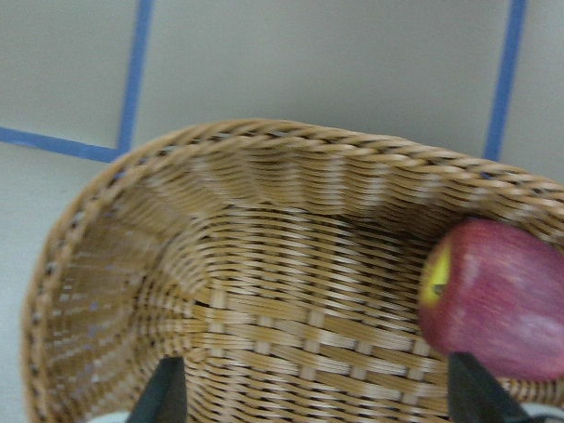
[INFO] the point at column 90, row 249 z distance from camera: 228 millimetres.
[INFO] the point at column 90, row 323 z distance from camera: 246 millimetres.
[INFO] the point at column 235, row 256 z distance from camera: 274 millimetres.
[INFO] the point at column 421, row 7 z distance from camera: 277 millimetres.
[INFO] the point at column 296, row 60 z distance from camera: 282 millimetres.
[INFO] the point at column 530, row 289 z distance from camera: 215 millimetres.
